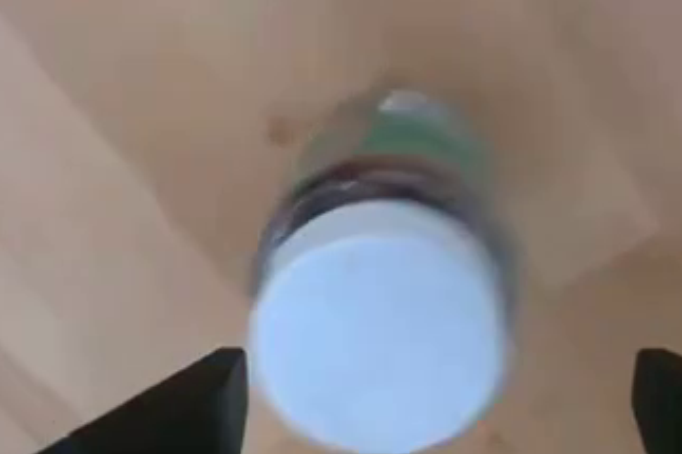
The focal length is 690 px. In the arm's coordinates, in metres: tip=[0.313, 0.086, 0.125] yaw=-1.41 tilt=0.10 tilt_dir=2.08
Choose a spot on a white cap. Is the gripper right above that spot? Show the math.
White cap: at (381, 326)
Spot straight below the gripper: (463, 313)
Error right in the image ≈ -0.016 m
Error up in the image ≈ -0.003 m
Image right, in the arm's axes = (cos(yaw), sin(yaw)) = (cos(-1.41), sin(-1.41)) = (0.160, -0.987)
Image up, in the arm's axes = (-sin(yaw), cos(yaw)) = (0.987, 0.160)
Move = error right × image right + error up × image up = -0.016 × (0.160, -0.987) + (-0.003) × (0.987, 0.160) = (-0.006, 0.015) m
Target = tip + move = (0.313, 0.086) + (-0.006, 0.015) = (0.307, 0.101) m
Length of the move = √((-0.006)² + 0.015²) = 0.016 m
Lined up (within 0.02 m)? 0.016 < 0.02, so yes
